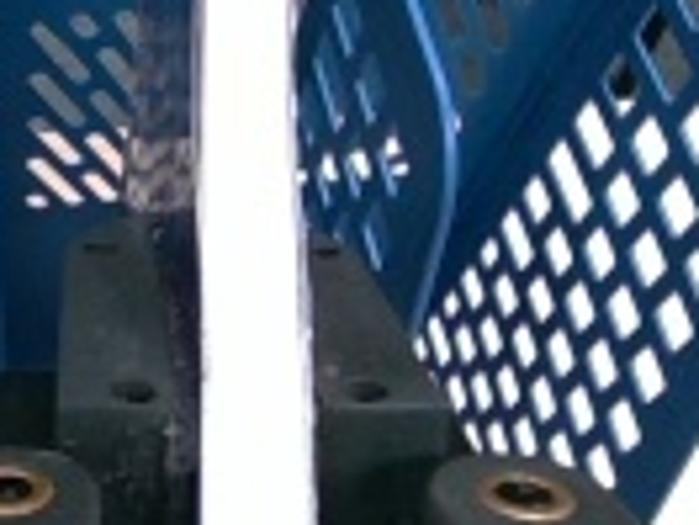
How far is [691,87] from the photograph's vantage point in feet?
0.94

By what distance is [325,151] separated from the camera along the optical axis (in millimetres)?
278

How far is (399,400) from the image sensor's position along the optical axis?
0.277ft

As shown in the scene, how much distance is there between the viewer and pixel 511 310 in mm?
391

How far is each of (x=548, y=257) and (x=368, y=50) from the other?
135mm

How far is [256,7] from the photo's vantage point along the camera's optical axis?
84 millimetres

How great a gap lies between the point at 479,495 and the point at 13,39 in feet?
0.74

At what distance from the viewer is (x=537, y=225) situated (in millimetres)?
362

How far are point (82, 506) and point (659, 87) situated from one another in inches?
9.99

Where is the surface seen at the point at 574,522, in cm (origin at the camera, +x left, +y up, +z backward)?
(-1.3, -1.6, -7.5)

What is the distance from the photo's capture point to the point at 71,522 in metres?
0.07

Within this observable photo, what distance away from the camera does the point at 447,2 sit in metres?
0.31

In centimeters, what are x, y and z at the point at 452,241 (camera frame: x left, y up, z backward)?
(-3.3, 0.7, -41.4)

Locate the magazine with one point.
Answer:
[256, 156]
